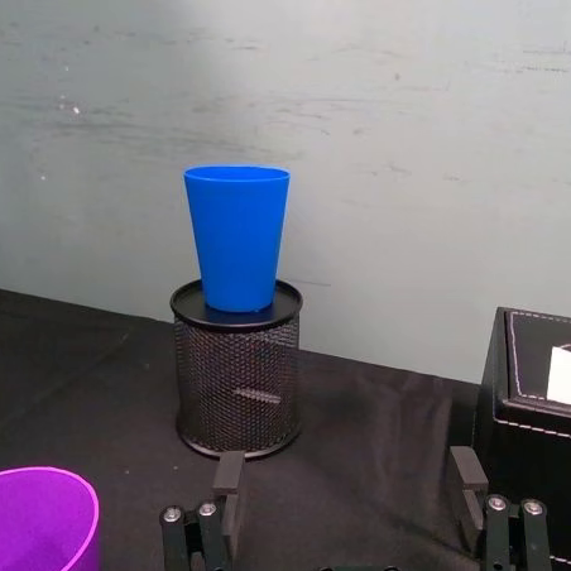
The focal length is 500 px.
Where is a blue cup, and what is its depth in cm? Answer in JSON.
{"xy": [238, 238], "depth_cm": 28.0}
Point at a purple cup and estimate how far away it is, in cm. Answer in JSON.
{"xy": [1, 536], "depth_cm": 18.8}
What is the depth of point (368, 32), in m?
0.619
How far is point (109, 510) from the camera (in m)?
0.280
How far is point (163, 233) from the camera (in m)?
0.812
